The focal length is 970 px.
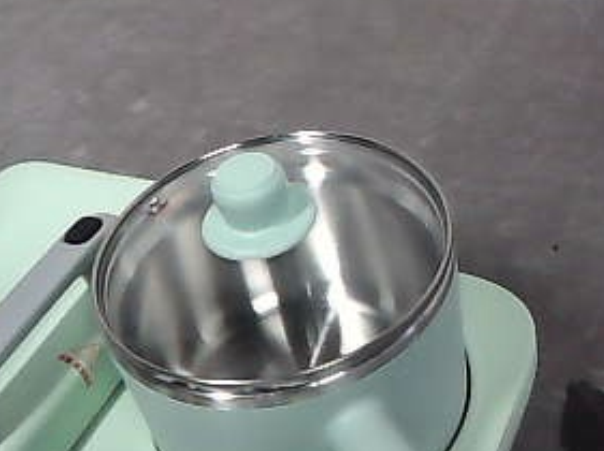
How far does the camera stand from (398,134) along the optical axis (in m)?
0.703

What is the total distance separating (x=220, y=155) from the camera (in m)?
0.449

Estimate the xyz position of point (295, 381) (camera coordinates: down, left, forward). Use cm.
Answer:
(5.8, 0.3, 36.4)

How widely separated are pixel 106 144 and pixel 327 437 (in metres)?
0.447

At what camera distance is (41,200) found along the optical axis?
57.4 cm

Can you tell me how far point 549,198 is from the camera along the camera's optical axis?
24.54 inches

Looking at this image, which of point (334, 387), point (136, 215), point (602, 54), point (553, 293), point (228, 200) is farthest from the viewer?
point (602, 54)

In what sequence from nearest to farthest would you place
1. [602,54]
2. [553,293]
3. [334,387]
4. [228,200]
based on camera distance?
[334,387] → [228,200] → [553,293] → [602,54]

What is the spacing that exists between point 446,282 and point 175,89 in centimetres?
47.0

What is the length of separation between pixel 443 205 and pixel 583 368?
0.543 ft

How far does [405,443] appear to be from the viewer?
372 millimetres

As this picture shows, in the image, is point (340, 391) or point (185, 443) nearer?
point (340, 391)

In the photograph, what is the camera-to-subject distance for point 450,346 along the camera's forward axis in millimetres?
410

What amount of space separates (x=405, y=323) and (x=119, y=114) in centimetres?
48.1

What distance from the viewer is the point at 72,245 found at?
47.7 centimetres

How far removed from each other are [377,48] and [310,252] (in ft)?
1.380

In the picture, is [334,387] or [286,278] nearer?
[334,387]

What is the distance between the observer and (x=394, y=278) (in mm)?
411

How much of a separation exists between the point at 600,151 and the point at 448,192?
10.0cm

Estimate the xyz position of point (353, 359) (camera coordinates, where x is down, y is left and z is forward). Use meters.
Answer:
(0.050, -0.019, 0.366)

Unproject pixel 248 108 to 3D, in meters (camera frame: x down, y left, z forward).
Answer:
(-0.094, 0.043, 0.769)

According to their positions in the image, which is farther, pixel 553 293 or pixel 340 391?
pixel 553 293

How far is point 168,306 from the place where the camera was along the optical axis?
42.1 centimetres
